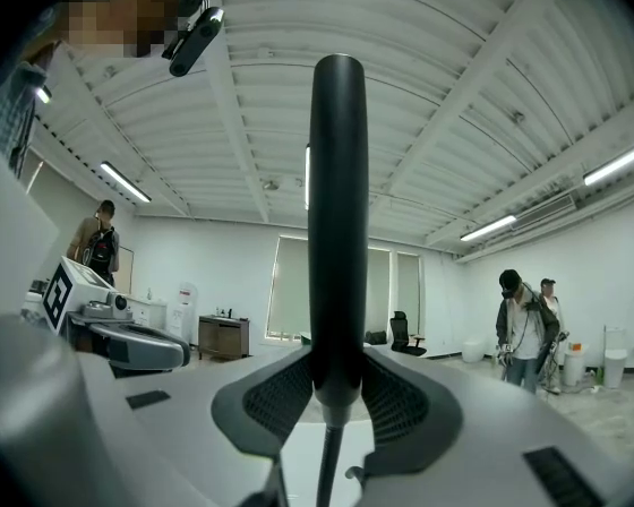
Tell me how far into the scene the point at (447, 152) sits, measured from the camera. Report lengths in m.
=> 1.524 m, roughly.
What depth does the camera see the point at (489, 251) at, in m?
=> 2.786 m, roughly.
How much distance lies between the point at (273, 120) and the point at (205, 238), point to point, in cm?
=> It comes to 306.3 cm.
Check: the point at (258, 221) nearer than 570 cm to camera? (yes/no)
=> Yes
